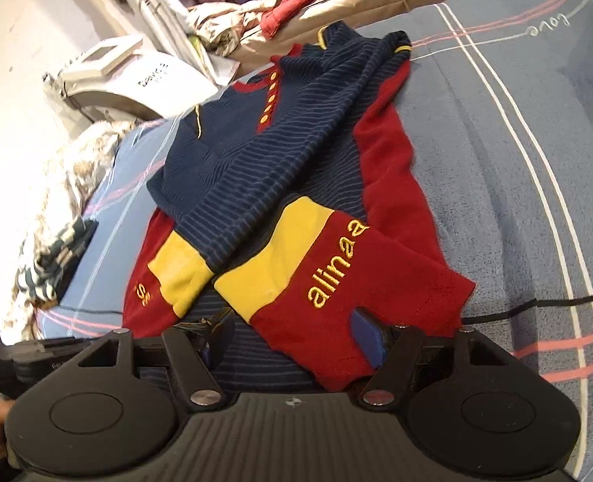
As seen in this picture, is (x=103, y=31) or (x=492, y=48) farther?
(x=103, y=31)

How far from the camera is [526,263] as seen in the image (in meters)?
0.12

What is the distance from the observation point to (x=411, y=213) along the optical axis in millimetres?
160

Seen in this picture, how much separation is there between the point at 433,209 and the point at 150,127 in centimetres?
88.9

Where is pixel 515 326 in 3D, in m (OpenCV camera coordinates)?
(0.104, 0.041, 0.107)

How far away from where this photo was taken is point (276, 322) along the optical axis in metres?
0.17

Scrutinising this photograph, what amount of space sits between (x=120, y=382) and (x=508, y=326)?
15.3cm

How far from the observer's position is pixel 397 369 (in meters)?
0.07

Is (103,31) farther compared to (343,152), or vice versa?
(103,31)

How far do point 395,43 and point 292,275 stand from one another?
0.838 feet

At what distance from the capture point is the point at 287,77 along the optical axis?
0.36 m

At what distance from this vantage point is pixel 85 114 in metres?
0.93

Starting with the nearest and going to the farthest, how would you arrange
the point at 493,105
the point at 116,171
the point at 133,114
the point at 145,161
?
the point at 493,105 → the point at 145,161 → the point at 116,171 → the point at 133,114

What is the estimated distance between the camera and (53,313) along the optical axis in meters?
0.49

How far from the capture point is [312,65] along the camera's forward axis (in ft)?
1.05

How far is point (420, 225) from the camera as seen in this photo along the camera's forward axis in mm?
154

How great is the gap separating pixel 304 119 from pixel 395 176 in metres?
0.12

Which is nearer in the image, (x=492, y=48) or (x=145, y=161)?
(x=492, y=48)

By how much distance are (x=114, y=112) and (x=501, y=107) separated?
1196 mm

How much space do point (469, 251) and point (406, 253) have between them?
3.6 cm

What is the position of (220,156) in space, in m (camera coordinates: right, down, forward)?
(-0.093, -0.104, 0.347)

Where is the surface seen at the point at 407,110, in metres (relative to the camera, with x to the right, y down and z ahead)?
(0.095, -0.111, 0.221)

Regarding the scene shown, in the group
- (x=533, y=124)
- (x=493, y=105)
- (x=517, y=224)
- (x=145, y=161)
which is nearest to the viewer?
(x=517, y=224)
